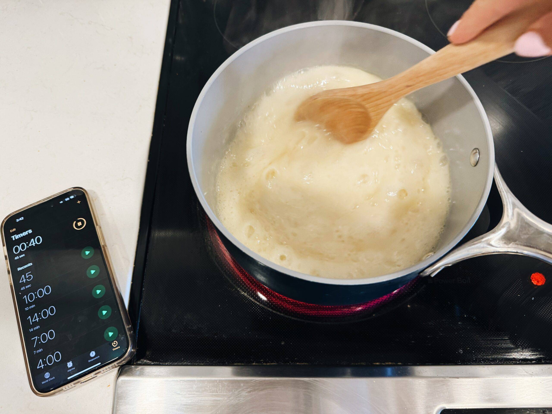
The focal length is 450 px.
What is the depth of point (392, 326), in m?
0.346
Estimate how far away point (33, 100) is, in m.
0.420
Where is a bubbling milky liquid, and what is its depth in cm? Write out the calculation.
Location: (333, 185)
Endpoints: (222, 160), (446, 210)
Span in the image = √((446 − 222)² + (210 − 160)²) = 230 px
True span ≈ 19.4 cm
Depth = focal length × true span / span in the image = 450 × 19.4 / 230 = 38.0 cm
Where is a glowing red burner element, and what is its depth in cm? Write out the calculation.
Location: (294, 304)
Endpoints: (226, 266), (387, 302)
Span in the image = √((387 − 226)² + (302 − 266)²) = 165 px
True span ≈ 13.0 cm
Depth = focal length × true span / span in the image = 450 × 13.0 / 165 = 35.5 cm
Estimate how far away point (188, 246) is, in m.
0.372
